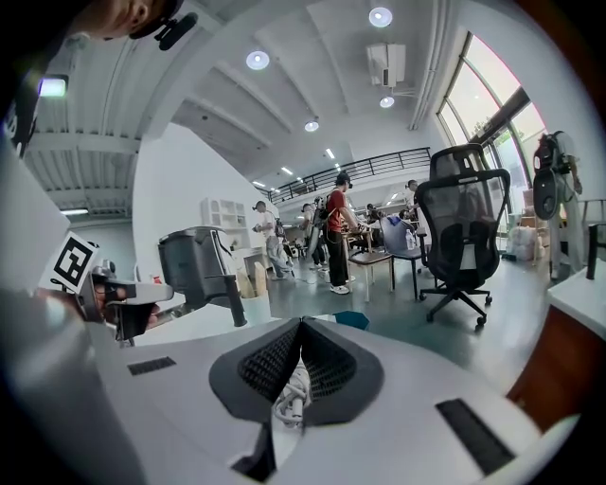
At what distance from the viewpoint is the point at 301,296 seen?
6.088 ft

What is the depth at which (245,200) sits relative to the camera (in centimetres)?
322.8

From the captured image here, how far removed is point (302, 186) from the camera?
625.6cm

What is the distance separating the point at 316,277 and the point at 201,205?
2.514 m

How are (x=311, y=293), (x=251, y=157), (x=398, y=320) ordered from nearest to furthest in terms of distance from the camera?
(x=398, y=320) → (x=311, y=293) → (x=251, y=157)

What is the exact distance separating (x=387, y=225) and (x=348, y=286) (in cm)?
87.3

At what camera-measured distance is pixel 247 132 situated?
4.508 meters

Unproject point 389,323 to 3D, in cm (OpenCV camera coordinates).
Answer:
(65.6, 60.9, 90.8)

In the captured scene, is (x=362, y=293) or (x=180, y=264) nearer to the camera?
(x=180, y=264)

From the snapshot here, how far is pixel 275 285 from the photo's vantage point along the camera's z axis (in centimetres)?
250.8

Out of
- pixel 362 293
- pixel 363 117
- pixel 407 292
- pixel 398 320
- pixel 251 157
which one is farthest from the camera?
pixel 251 157

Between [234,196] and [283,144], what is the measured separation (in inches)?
161.18

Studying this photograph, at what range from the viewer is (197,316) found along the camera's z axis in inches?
20.10

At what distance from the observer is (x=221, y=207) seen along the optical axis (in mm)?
2543

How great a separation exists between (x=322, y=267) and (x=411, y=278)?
1907 mm

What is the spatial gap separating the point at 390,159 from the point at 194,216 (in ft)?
22.024

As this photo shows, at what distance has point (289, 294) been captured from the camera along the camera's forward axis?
1.986 meters

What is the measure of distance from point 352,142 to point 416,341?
6.647 metres

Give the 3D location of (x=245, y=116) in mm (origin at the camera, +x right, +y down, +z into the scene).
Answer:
(-2107, -4614, 3945)

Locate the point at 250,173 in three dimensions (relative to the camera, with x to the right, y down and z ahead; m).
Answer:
(-2.626, -3.454, 6.374)

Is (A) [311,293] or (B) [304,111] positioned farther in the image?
(B) [304,111]

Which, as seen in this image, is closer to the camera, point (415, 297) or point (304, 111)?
point (415, 297)

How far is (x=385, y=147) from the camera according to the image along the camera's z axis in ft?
15.487
